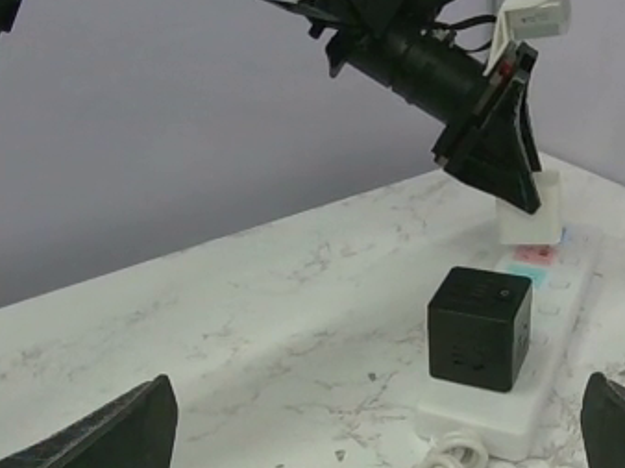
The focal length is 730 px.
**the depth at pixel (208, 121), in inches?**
Roughly 31.1 in

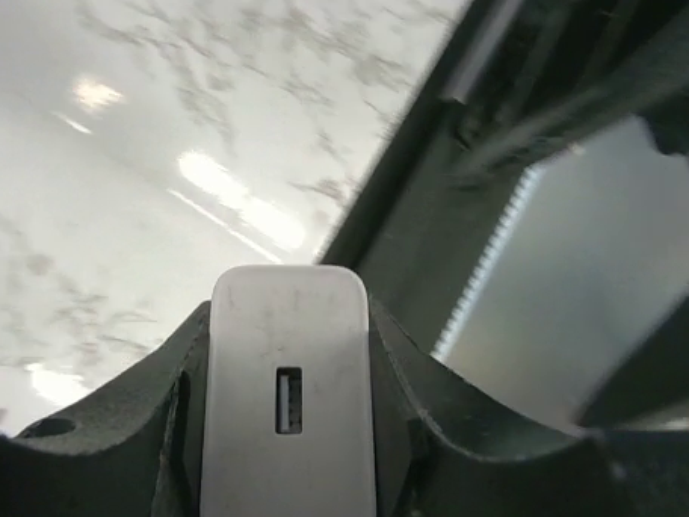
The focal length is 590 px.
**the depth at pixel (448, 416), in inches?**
Roughly 3.2 in

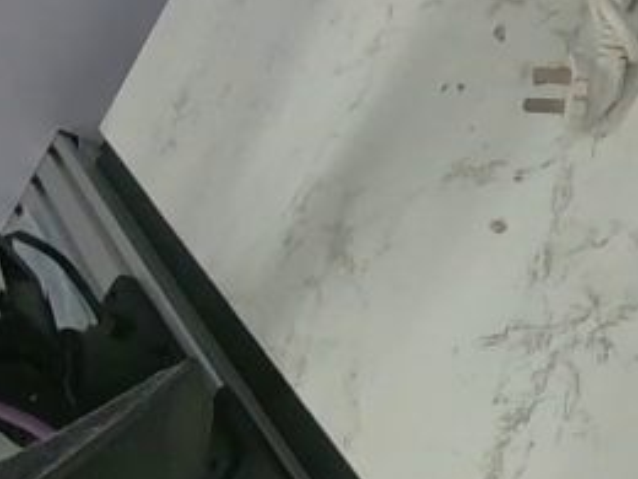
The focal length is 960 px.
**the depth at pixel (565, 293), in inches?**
Roughly 15.8 in

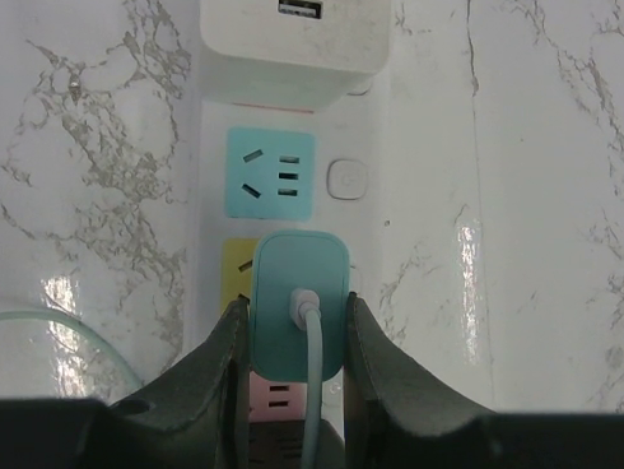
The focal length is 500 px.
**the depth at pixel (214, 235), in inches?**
Roughly 8.5 in

